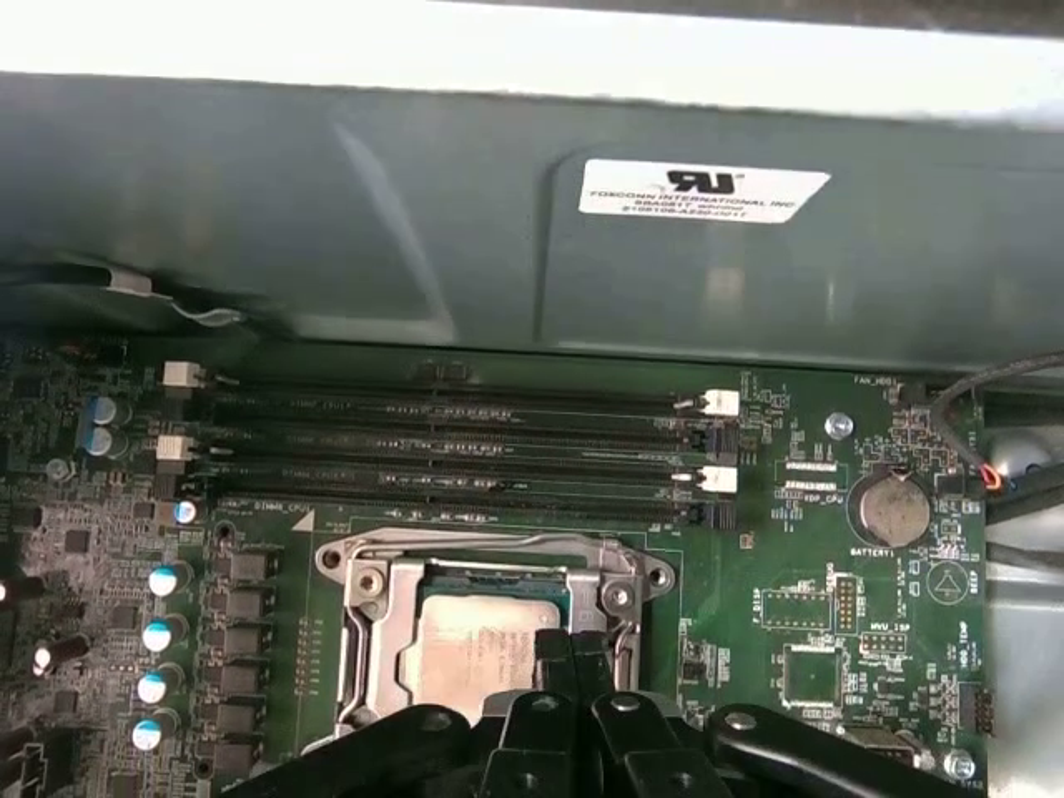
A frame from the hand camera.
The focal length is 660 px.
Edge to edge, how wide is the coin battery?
0.020 metres
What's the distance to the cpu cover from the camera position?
0.182 metres
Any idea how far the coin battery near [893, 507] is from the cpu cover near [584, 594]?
0.091 metres
